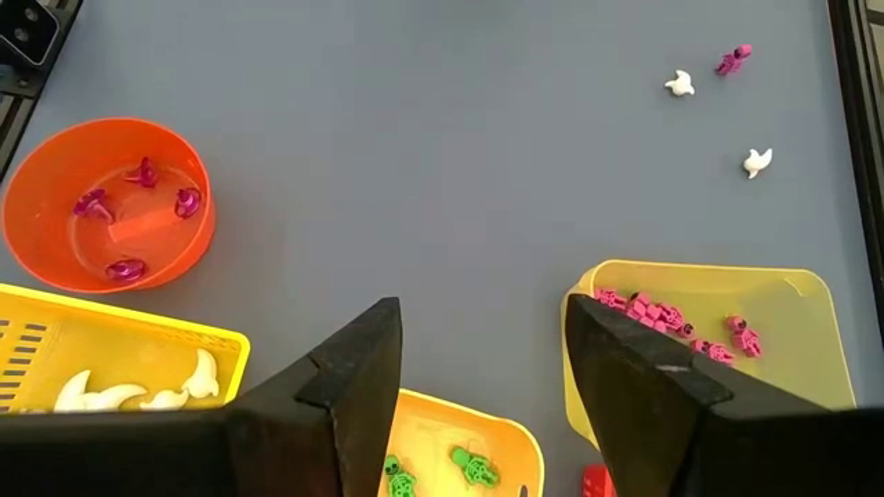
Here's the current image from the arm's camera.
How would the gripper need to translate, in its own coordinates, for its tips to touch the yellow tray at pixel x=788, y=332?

Travel 25.7 centimetres to the right, 12.5 centimetres down and 20.2 centimetres forward.

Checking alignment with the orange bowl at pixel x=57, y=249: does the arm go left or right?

That's left.

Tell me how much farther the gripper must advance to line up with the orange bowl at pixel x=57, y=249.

About 17.9 centimetres.

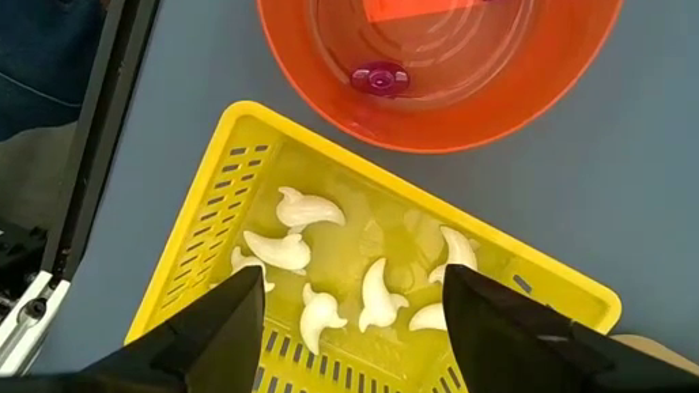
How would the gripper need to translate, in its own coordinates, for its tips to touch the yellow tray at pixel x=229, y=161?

Travel 4.2 centimetres to the left, 1.8 centimetres up and 6.0 centimetres forward.

